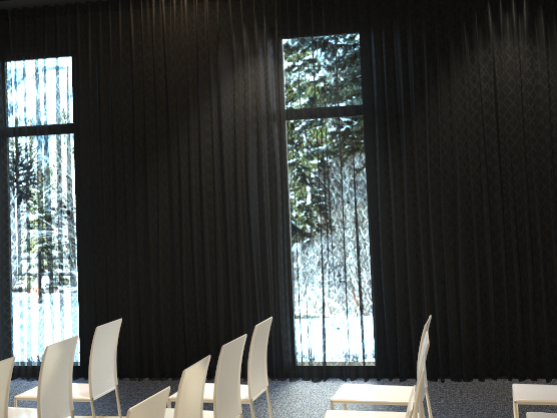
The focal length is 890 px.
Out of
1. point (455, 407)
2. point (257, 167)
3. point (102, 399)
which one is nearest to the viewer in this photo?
point (455, 407)

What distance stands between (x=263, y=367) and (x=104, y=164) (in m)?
3.34

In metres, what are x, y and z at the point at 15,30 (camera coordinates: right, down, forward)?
(-2.47, -1.67, 8.22)

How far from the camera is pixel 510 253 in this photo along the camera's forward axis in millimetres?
7424

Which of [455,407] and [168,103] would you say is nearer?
[455,407]

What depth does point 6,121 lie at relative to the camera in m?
8.24

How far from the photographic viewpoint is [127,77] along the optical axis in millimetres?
8060

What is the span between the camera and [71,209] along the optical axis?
8.11 m

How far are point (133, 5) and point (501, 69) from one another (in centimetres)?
331

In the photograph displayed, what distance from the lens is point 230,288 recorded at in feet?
25.7

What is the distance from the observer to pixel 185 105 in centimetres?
802

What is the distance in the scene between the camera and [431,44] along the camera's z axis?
7.51 meters

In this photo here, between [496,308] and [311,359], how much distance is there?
1607 millimetres

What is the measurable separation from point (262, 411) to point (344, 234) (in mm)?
1691

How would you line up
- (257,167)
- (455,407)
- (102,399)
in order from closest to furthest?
(455,407)
(102,399)
(257,167)

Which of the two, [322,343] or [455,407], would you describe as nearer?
[455,407]

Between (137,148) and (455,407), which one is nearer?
(455,407)

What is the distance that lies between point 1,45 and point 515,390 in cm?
566

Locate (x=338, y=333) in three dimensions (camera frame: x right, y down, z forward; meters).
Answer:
(0.51, 1.05, 7.68)

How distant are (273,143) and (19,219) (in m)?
2.49

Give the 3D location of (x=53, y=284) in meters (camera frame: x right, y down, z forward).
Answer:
(-2.05, 0.68, 8.14)

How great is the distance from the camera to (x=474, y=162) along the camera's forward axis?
24.5 ft

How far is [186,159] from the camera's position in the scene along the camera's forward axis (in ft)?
26.3
